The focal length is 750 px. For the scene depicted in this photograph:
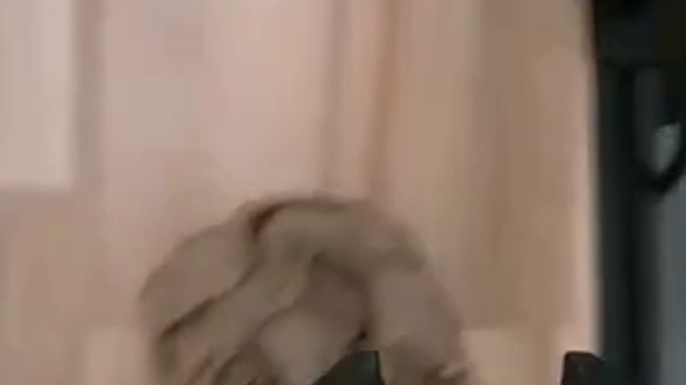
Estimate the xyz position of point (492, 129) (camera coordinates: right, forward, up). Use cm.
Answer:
(4.2, 21.0, 1.8)

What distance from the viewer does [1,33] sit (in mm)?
198

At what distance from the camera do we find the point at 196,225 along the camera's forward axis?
19.7 cm

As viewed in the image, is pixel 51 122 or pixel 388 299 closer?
pixel 388 299

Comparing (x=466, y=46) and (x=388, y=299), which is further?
(x=466, y=46)

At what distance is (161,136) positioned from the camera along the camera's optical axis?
0.199 meters

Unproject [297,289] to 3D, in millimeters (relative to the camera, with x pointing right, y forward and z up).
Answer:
(-10, 172, -23)

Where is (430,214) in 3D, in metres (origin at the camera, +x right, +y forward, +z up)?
(0.024, 0.205, -0.006)

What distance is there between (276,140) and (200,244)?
3.4 centimetres

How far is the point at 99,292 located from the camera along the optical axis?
0.192 meters

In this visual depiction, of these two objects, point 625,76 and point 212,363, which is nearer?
point 212,363

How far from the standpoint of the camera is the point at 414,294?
0.544ft

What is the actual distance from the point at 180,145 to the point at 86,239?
3.4 cm

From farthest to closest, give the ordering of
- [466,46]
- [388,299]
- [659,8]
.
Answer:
[466,46], [659,8], [388,299]

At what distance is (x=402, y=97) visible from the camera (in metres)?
0.208

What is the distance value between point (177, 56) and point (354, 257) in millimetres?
76

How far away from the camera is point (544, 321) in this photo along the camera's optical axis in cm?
20.4

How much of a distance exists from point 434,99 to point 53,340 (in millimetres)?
118

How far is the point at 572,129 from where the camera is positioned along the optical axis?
213 millimetres

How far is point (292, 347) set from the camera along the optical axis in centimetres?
17.4

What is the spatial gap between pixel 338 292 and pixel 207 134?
59 mm

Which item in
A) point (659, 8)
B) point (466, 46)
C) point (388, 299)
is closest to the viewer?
point (388, 299)

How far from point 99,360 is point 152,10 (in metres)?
0.091
